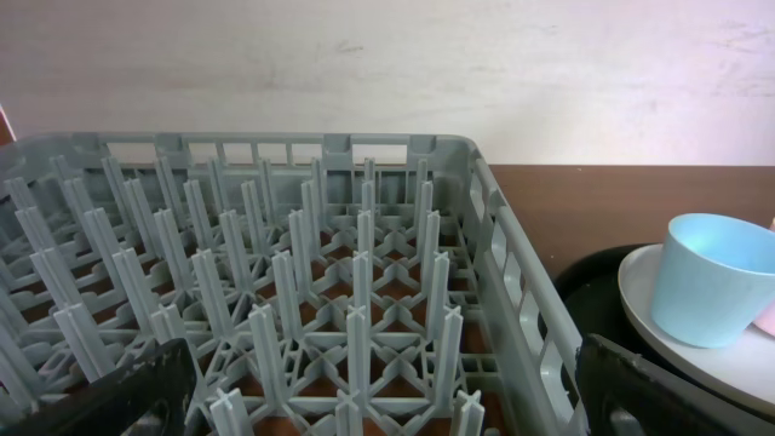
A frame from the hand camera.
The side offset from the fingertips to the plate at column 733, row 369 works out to 26 centimetres to the right.
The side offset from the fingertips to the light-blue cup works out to 23 centimetres to the right.
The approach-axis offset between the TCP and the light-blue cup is 15 centimetres.
